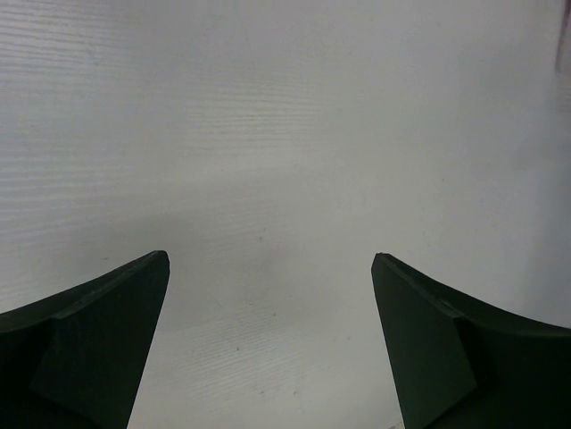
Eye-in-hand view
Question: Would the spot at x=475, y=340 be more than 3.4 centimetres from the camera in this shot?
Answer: Yes.

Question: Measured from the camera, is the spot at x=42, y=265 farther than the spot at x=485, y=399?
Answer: Yes.

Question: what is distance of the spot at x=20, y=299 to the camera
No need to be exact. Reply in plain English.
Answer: The spot at x=20, y=299 sits 20 centimetres from the camera.

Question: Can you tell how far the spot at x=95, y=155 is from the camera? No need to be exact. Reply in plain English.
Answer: The spot at x=95, y=155 is at a depth of 20 centimetres.

